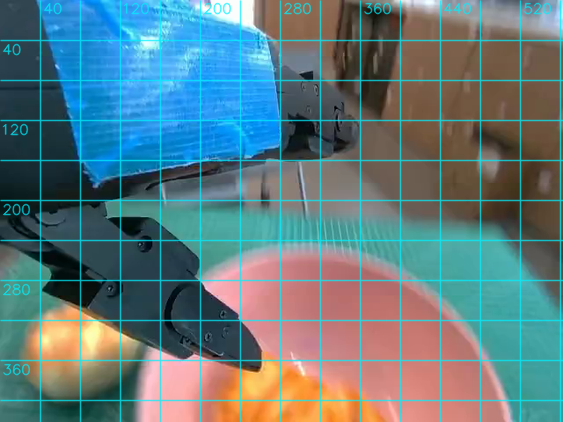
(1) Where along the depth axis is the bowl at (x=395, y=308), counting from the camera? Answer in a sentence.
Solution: The bowl at (x=395, y=308) sits about 28.4 cm away.
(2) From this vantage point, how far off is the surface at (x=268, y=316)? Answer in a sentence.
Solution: It's about 28.9 cm away.
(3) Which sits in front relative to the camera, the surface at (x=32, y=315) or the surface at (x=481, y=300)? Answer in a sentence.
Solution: The surface at (x=32, y=315) is closest.
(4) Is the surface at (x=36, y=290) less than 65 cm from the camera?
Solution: Yes.
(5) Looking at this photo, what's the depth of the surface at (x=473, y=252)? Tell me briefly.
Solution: 47.4 cm or so.
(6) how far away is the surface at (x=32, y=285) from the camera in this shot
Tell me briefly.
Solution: Estimated at 35.9 cm.
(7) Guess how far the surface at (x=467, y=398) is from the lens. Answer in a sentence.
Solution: It's about 22.3 cm away.
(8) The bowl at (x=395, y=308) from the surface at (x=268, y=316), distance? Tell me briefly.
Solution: Somewhere around 10.5 cm.
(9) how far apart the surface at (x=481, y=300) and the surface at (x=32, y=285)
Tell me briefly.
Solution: 49.6 cm
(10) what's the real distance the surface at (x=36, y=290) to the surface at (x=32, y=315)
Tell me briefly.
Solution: Approximately 3.5 cm.
